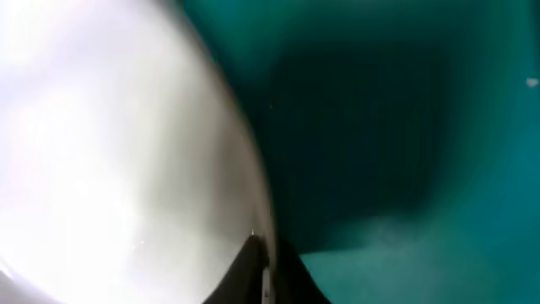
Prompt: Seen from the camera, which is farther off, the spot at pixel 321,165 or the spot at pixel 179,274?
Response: The spot at pixel 179,274

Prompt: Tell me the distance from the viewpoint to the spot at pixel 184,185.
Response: 9.8 cm

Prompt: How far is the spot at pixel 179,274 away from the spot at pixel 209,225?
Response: 3.0 cm

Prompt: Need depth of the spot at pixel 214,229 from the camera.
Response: 10.1 cm

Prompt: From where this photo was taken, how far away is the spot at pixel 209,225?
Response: 10.1 cm

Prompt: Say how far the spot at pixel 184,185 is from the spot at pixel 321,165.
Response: 4.9 cm

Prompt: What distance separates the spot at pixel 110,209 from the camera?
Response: 10.9 cm

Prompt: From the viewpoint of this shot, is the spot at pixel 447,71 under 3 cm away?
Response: No

